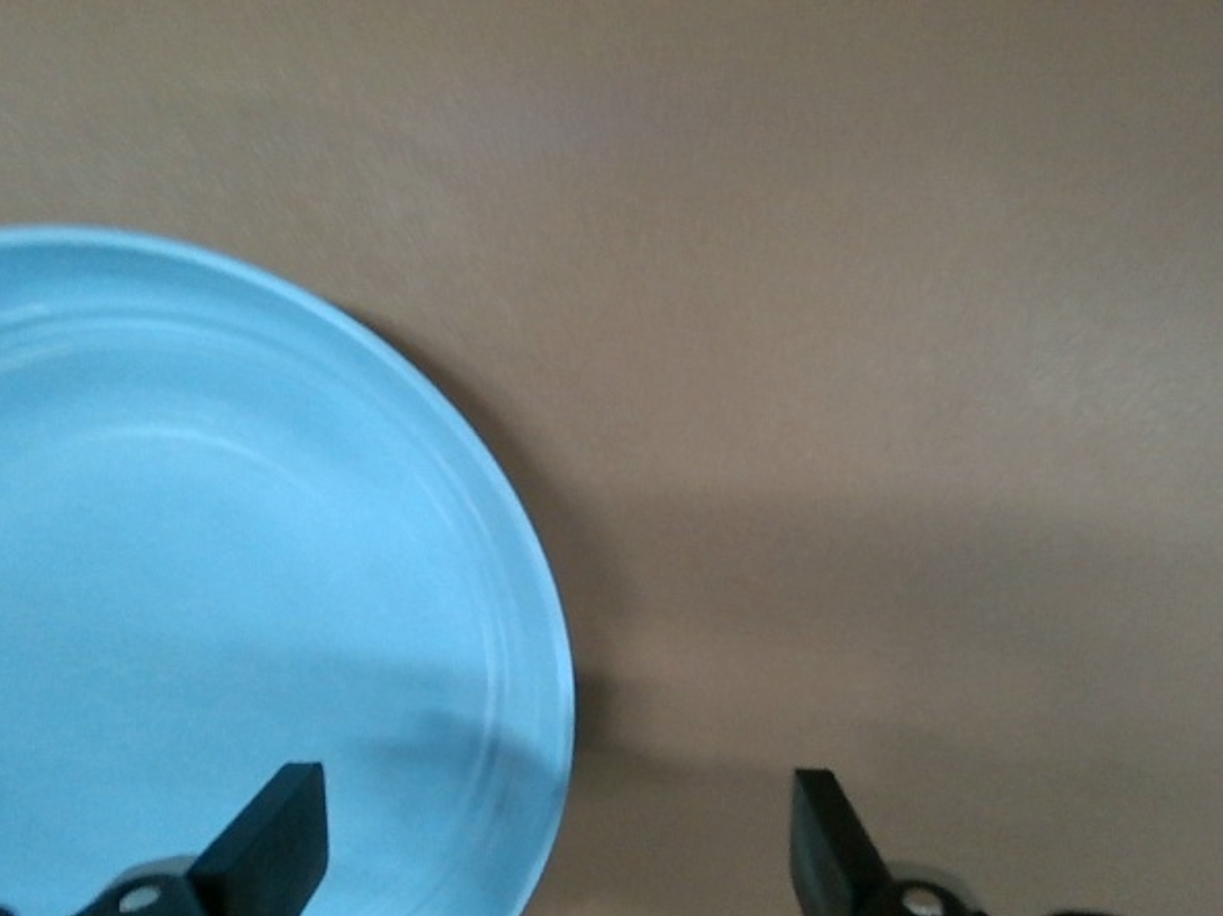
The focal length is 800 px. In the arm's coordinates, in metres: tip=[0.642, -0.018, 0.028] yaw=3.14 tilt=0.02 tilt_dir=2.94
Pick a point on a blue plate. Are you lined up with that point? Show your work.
Blue plate: pixel (246, 554)
Spot straight below the gripper: (568, 757)
Gap right in the picture ≈ -0.073 m
Gap up in the picture ≈ 0.045 m
Picture right, in the arm's axes = (cos(yaw), sin(yaw)) = (cos(3.14), sin(3.14)) = (-1.000, 0.002)
Picture up, in the arm's axes = (-sin(yaw), cos(yaw)) = (-0.002, -1.000)
Move = gap right * picture right + gap up * picture up = -0.073 * (-1.000, 0.002) + 0.045 * (-0.002, -1.000) = (0.073, -0.045) m
Goal = tip + move = (0.642, -0.018) + (0.073, -0.045) = (0.715, -0.063) m
Distance to move = sqrt(0.073^2 + (-0.045)^2) = 0.086 m
Lined up (within 0.02 m)? 0.086 >= 0.02, so no
